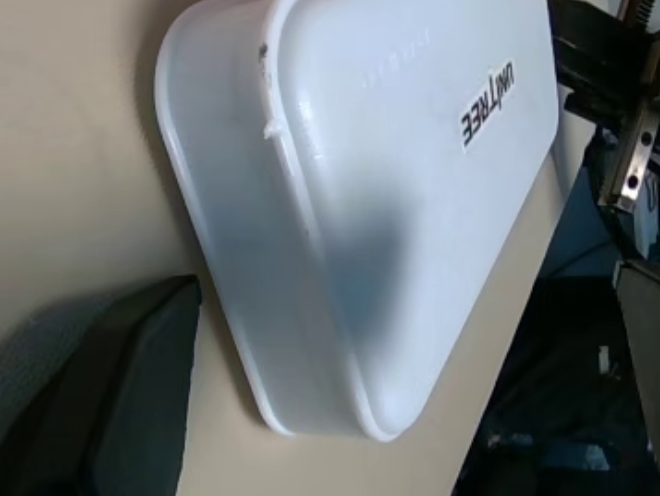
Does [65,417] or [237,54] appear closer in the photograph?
[65,417]

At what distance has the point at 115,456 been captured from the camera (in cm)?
8.5

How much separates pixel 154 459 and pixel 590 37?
30.7 centimetres

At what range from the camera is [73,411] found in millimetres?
85

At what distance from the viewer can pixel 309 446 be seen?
18.5cm

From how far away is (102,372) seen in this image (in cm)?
9.2

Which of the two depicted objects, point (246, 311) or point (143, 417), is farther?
point (246, 311)

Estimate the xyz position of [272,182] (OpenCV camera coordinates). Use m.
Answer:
(-0.009, -0.011, 0.124)

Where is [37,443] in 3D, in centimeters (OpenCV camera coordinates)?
(-3.2, 2.1, 8.1)

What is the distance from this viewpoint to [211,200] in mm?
132

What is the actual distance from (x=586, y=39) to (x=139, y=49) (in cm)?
26.5

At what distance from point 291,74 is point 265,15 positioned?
0.034ft

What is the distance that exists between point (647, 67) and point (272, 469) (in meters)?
0.274

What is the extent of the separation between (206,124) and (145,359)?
0.148 feet

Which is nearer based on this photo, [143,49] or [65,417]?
[65,417]

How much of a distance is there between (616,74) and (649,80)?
0.052 feet

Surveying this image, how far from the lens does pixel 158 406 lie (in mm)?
101

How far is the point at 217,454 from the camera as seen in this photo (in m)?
0.151

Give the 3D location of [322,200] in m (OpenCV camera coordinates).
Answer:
(-0.001, -0.008, 0.126)

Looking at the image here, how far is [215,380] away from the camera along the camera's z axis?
151mm

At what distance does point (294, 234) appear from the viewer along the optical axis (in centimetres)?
12.7
